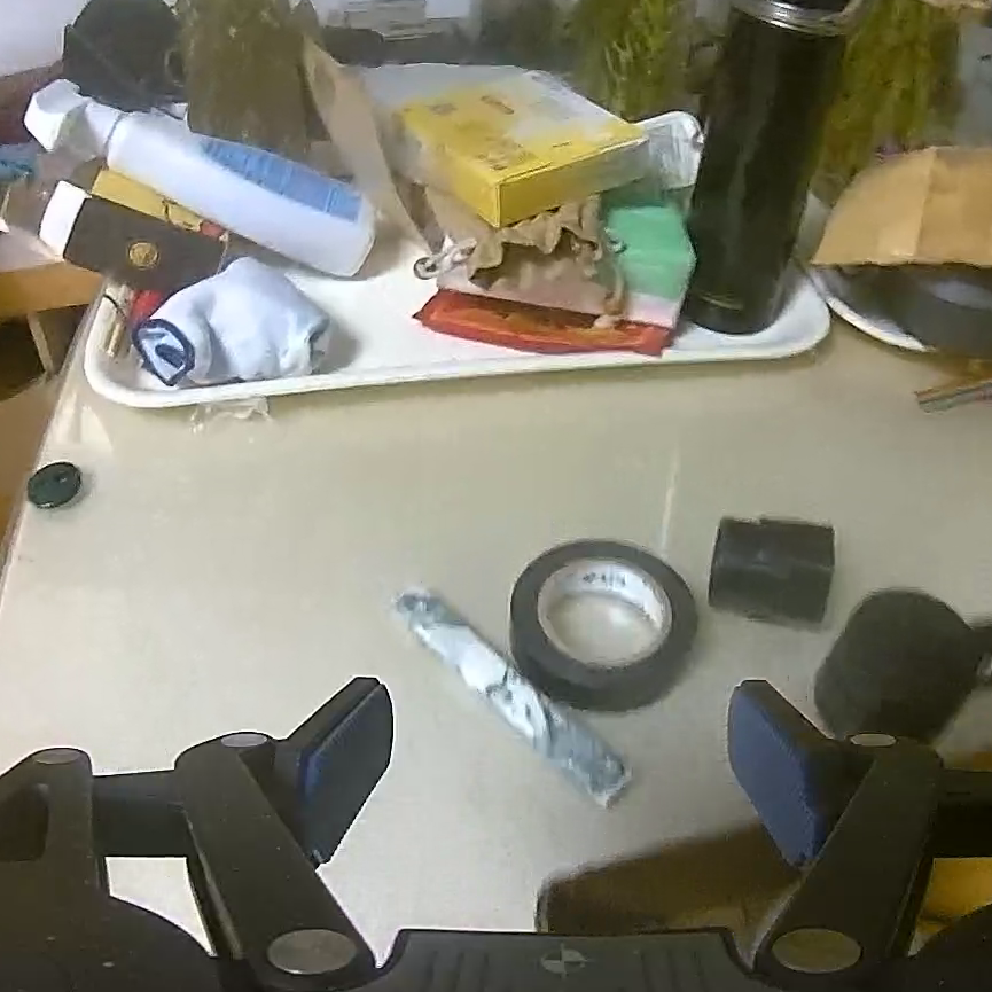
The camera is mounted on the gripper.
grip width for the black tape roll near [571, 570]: 0.071m
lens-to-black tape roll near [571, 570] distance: 0.339m
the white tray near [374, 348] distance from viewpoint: 0.445m
